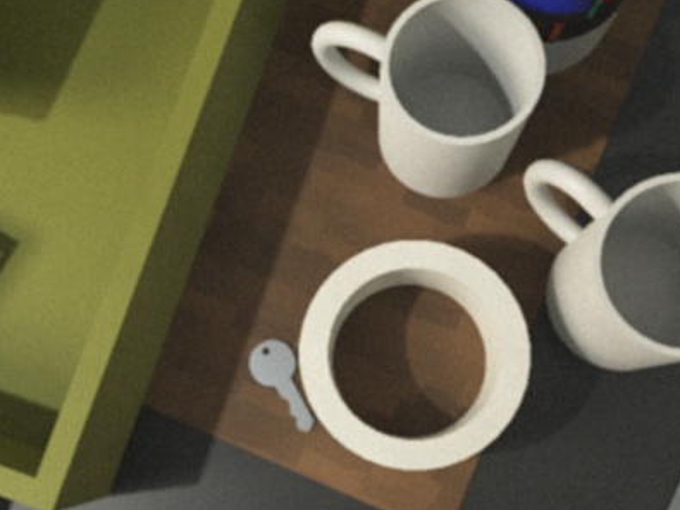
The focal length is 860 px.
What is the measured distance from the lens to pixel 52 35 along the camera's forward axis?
1.500 feet

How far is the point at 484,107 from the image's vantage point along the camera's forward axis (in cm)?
44.0

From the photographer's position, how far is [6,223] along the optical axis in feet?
1.441

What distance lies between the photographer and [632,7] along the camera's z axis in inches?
17.78

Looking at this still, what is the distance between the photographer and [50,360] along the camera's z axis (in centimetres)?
42.5

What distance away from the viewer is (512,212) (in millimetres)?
434

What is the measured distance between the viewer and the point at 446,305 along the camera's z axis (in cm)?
42.6

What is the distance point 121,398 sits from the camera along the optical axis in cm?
38.7
